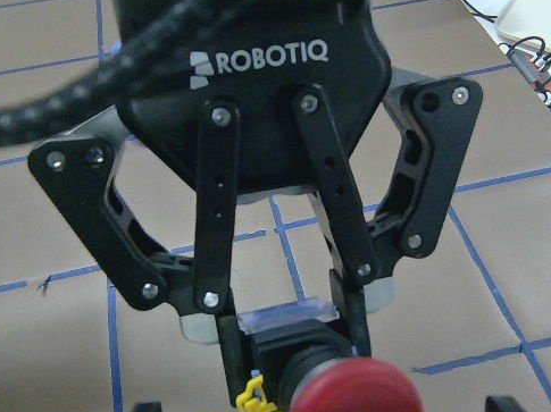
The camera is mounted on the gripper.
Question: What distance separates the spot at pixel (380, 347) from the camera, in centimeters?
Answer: 62.2 cm

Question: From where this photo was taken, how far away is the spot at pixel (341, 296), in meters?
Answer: 0.187 m

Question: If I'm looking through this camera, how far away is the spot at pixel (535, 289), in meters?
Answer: 0.656 m

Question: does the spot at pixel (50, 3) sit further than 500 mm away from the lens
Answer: yes

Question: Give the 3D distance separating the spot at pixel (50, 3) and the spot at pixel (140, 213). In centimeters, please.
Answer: 63.7 cm

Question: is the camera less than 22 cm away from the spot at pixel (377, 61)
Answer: yes

